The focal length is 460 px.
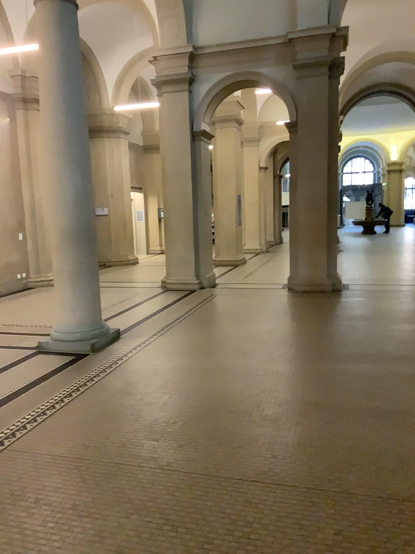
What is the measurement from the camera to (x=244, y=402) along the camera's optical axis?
3.74 meters

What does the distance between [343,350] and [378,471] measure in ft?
7.30

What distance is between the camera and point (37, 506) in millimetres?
2482

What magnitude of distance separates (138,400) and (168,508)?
1.47 metres

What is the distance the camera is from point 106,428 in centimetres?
335

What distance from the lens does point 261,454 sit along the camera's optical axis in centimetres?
293

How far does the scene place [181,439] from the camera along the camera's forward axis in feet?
10.4

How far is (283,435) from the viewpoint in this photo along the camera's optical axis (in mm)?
3178

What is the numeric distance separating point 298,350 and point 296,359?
0.84 ft

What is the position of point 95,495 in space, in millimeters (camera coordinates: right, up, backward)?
(-621, -1249, -2555)

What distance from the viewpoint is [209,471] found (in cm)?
276

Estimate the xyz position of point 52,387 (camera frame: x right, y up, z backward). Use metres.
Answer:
(-1.41, -1.06, -4.18)

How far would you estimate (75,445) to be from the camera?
311 centimetres

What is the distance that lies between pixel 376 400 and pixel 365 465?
1003mm

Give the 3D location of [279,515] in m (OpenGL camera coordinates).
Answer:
(0.37, -1.25, -2.35)

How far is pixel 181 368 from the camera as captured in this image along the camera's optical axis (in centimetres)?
458
